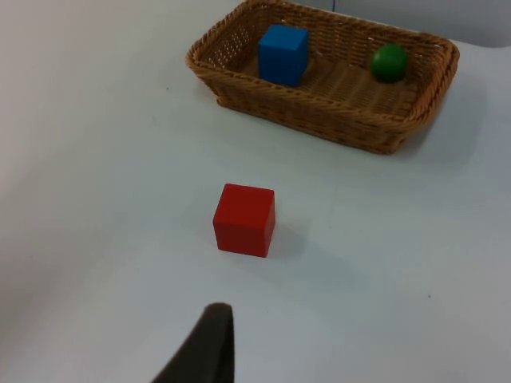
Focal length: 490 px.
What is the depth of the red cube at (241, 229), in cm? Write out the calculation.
True size ≈ 6.6 cm
Edges: (238, 253), (249, 187)
Apparent size = √((249 − 238)² + (253 − 187)²) = 67 px
Distance from the camera = focal length × true size ÷ apparent size = 490 × 6.6 ÷ 67 = 48.3 cm
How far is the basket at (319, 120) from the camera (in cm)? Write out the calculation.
True size ≈ 29.9 cm
Edges: (196, 42), (441, 103)
Apparent size = √((441 − 196)² + (103 − 42)²) = 252 px
Distance from the camera = focal length × true size ÷ apparent size = 490 × 29.9 ÷ 252 = 58.1 cm
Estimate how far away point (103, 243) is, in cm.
49.3
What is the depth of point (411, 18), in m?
0.75
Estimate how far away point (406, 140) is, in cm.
57.2
